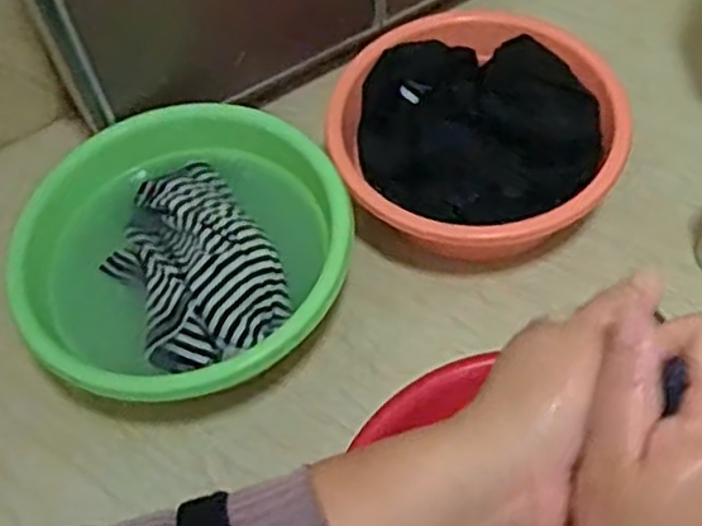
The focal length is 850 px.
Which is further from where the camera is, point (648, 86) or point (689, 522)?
point (648, 86)

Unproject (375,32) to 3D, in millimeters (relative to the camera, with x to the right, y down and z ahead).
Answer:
(31, -301, 1096)

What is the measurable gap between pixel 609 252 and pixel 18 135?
79.7cm

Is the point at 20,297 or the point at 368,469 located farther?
the point at 20,297

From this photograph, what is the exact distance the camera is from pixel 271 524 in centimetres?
32.9

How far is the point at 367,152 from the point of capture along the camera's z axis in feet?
3.214

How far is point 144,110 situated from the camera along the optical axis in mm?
1036

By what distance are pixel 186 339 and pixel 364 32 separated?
1.556ft

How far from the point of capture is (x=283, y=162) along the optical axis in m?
0.976

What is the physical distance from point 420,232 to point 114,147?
1.227ft

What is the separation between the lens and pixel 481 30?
1.051 metres

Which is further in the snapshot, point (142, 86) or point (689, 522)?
point (142, 86)

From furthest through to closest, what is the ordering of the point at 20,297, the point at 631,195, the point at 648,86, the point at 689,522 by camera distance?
the point at 648,86, the point at 631,195, the point at 20,297, the point at 689,522

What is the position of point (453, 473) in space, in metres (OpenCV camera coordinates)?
(0.041, 0.084, 0.340)

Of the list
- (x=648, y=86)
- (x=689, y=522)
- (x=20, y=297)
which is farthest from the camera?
(x=648, y=86)

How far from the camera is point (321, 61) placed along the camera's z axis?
1114 mm

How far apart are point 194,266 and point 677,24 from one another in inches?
29.89

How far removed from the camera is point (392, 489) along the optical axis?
1.104ft

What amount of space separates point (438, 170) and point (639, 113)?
303mm

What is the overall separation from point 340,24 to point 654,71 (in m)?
0.427

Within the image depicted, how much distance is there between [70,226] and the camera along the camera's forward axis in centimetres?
97.0

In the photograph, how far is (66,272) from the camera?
0.938 metres

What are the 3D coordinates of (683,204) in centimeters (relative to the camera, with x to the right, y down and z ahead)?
(40.0, -7.1, 100.9)
